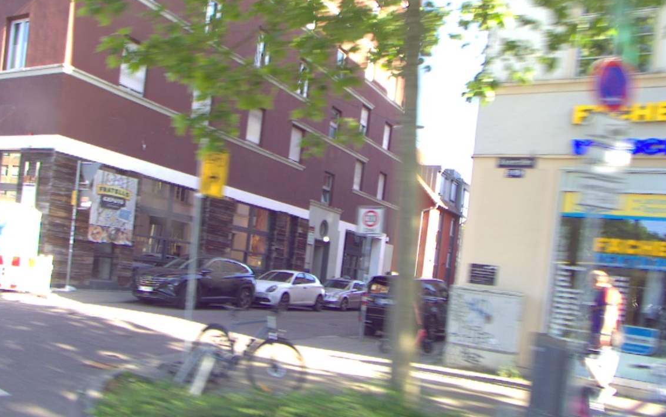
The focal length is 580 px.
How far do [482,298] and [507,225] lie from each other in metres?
1.38

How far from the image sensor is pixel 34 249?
15408 millimetres

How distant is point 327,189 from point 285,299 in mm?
12471

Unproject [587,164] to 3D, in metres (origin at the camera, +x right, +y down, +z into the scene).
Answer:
(1.95, -0.31, 4.69)

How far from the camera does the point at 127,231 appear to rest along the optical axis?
18.9m

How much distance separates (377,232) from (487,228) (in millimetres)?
3305

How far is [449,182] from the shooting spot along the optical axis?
170ft

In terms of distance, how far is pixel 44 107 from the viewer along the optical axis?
17068mm

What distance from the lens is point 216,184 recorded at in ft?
24.4

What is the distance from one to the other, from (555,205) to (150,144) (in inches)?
552

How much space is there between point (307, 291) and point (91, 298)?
8358 millimetres

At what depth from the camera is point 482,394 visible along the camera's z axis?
27.0 ft

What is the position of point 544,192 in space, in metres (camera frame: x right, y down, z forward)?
(3.65, -0.23, 10.44)

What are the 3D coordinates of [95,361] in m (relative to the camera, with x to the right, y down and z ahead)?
(-3.41, 2.10, 7.91)

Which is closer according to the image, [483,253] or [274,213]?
[483,253]

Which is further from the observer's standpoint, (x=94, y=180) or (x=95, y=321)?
(x=94, y=180)

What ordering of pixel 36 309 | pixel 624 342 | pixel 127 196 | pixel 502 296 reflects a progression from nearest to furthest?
pixel 624 342
pixel 502 296
pixel 36 309
pixel 127 196

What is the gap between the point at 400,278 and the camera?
4667 millimetres

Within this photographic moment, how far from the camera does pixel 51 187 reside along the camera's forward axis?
16.4 metres

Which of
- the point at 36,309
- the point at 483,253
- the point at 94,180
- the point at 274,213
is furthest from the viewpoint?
the point at 274,213

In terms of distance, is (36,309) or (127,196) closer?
(36,309)

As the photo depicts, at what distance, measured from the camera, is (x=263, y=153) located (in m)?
25.8

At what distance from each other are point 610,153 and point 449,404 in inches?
152
